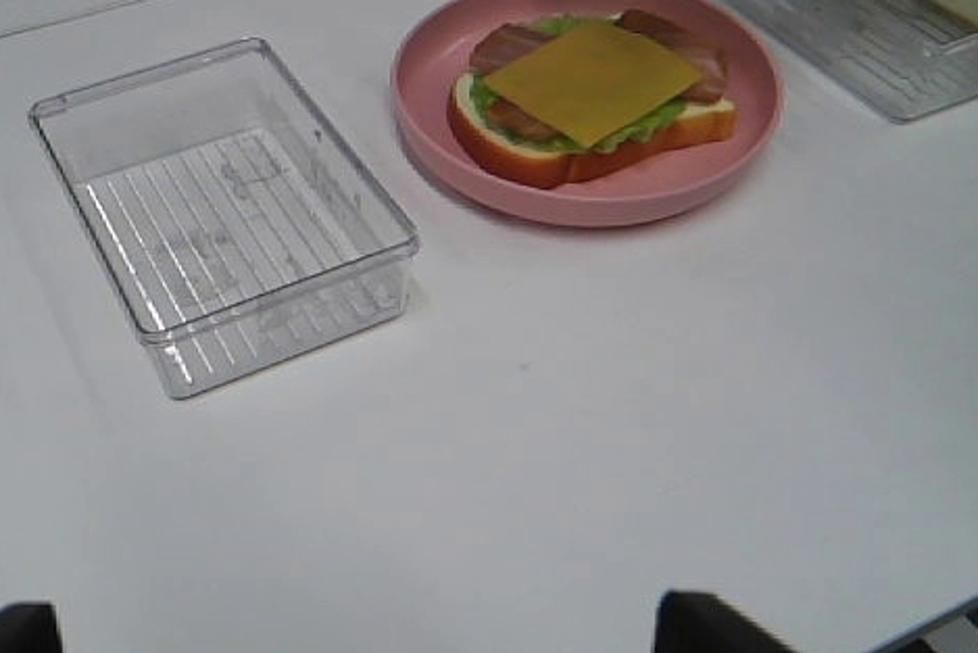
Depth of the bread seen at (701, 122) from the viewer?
55.1 cm

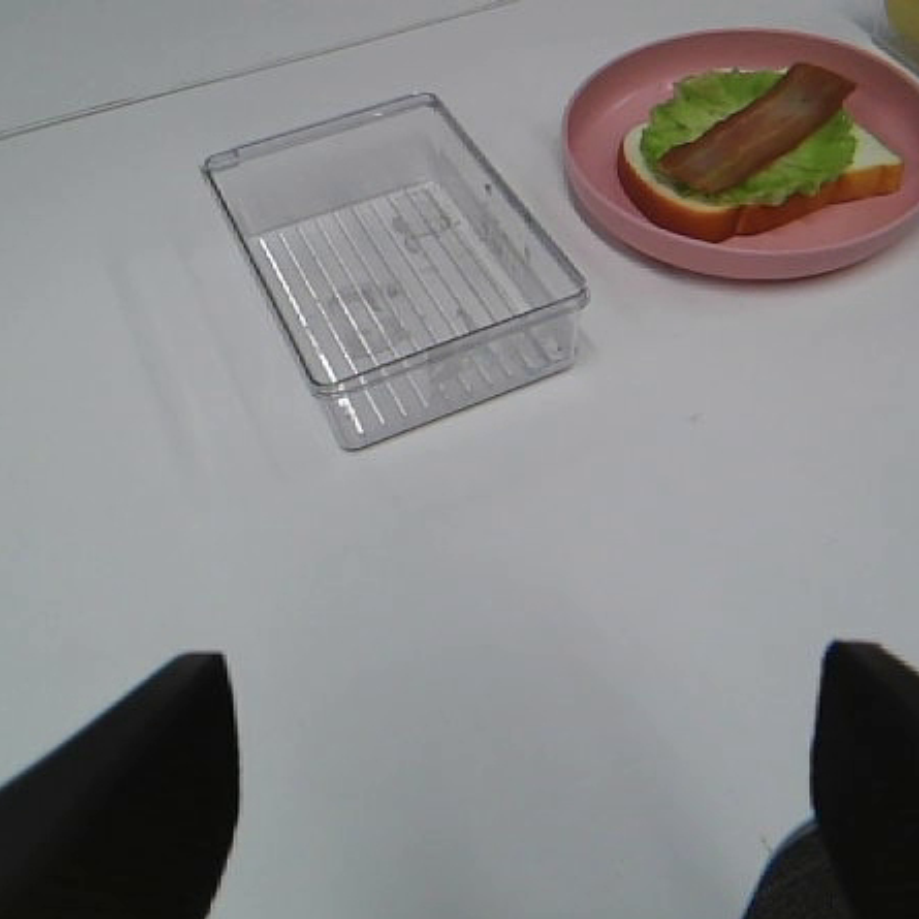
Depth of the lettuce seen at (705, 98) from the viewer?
58.6 cm

